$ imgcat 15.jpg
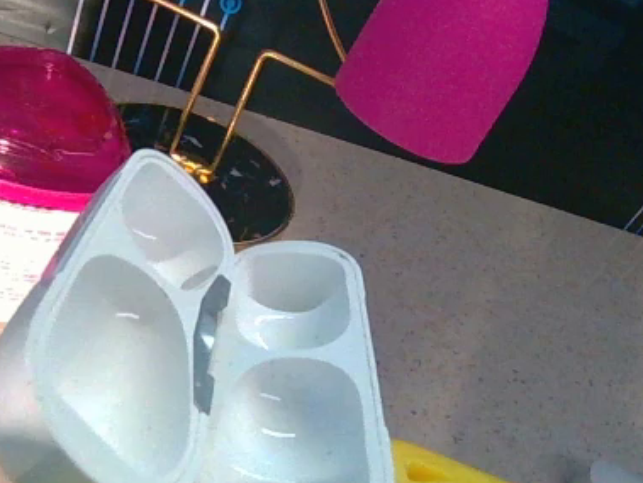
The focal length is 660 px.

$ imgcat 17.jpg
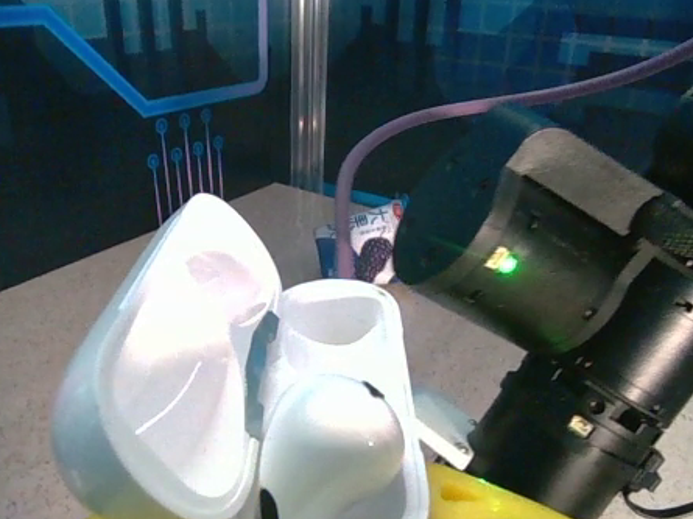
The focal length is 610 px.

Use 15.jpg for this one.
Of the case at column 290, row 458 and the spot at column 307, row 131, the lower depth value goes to the case at column 290, row 458.
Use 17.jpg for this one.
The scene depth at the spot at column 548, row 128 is 0.177m.
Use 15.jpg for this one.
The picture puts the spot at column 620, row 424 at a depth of 0.478m.
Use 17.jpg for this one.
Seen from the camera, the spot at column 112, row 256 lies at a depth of 0.680m.
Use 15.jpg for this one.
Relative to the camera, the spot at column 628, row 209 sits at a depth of 0.744m.
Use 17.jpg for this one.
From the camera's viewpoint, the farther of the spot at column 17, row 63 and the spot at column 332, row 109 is the spot at column 332, row 109.
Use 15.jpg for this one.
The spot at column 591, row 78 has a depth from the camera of 0.627m.
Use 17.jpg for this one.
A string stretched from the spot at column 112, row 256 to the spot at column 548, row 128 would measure 0.599m.
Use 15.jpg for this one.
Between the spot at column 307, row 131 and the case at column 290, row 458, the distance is 0.551m.
